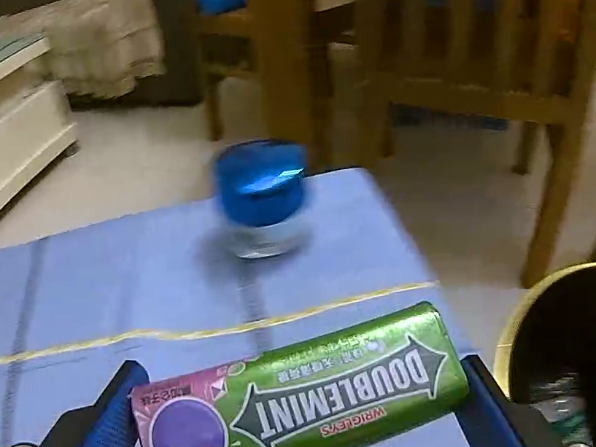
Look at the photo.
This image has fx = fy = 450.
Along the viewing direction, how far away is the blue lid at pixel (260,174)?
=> 26.6 cm.
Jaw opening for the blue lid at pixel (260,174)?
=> 5.3 cm.
